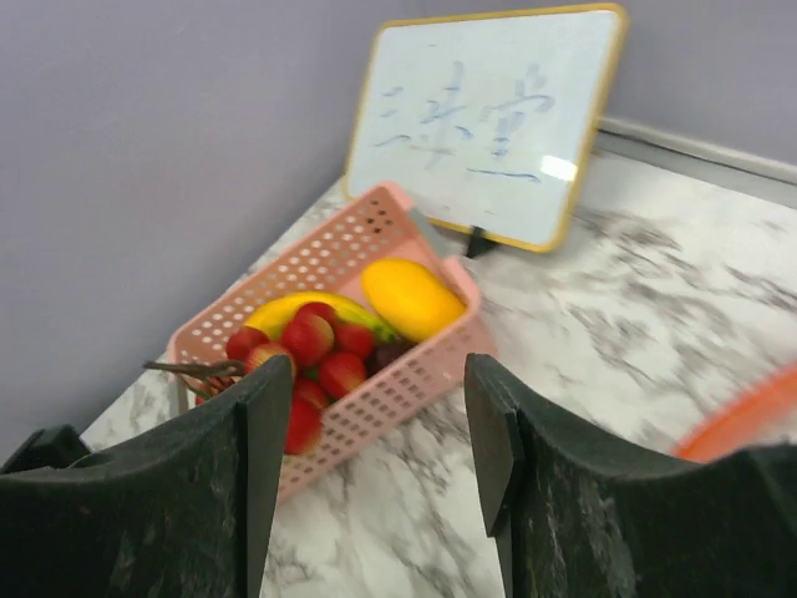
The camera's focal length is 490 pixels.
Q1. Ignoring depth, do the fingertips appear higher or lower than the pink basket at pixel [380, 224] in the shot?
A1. lower

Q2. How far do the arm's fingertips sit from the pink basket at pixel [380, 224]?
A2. roughly 39.0 cm

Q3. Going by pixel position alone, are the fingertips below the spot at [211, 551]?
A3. no

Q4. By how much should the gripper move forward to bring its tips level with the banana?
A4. roughly 21.6 cm

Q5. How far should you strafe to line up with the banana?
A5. left 11.9 cm

